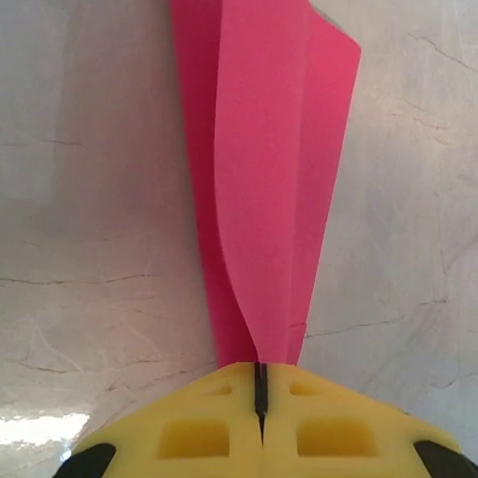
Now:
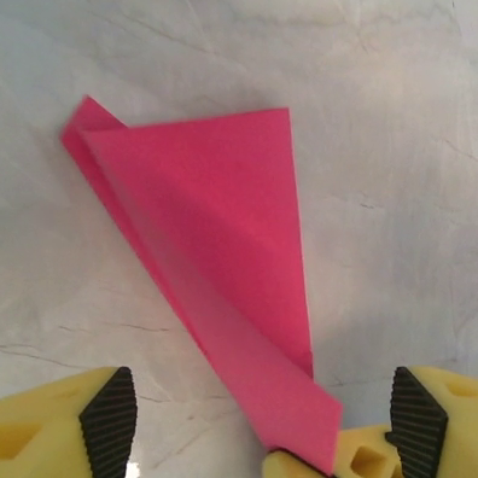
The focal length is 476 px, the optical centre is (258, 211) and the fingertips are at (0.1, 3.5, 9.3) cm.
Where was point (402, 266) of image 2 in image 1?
[378, 194]
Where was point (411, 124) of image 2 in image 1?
[383, 19]
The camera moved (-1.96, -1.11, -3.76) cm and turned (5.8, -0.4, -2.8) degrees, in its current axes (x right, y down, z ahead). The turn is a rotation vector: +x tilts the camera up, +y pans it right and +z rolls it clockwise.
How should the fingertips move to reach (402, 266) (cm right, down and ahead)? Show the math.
Match in image 1: (378, 194)
Lens distortion: small
With the camera's turn undone = (378, 194) rotated by (-5.8, 0.4, 2.8) degrees = (381, 248)
Parallax in x = 381 - 402 = -21 px
Pixels from centre = 381 - 258 = 123 px
Depth = (focal length · move right - pixels from centre · move ahead) / parallax = (476 · (-1.96) - 123 · (-3.76)) / (-21) = (-932.96 - (-462.48)) / (-21) = -470.48 / (-21) = 22.4 cm
Right of the camera = (x - centre x) · depth / focal length = (402 - 258) · 22.4 / 476 = 6.8 cm
Down from the camera = (y - centre y) · depth / focal length = (266 - 211) · 22.4 / 476 = 2.6 cm
From the fingertips = (right, down, depth) - fingertips = (6.8, 2.6, 22.4) - (0.1, 3.5, 9.3) = (6.7, -0.9, 13.1) cm
If I closed now, would that point be between the fingertips? no
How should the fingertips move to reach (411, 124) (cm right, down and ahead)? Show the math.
Match in image 1: (383, 19)
Lens distortion: small
With the camera's turn undone = (383, 19) rotated by (-5.8, 0.4, 2.8) degrees = (390, 79)
Parallax in y = 79 - 124 = -45 px
Pixels from centre = 79 - 211 = -132 px
Depth = (focal length · move down - pixels from centre · move ahead) / parallax = (476 · (-1.11) - (-132) · (-3.76)) / (-45) = (-528.36 - 496.32) / (-45) = -1024.68 / (-45) = 22.8 cm
Right of the camera = (x - centre x) · depth / focal length = (411 - 258) · 22.8 / 476 = 7.3 cm
Down from the camera = (y - centre y) · depth / focal length = (124 - 211) · 22.8 / 476 = -4.2 cm
From the fingertips = (right, down, depth) - fingertips = (7.3, -4.2, 22.8) - (0.1, 3.5, 9.3) = (7.2, -7.7, 13.5) cm
If I closed now, would that point be between the fingertips? no
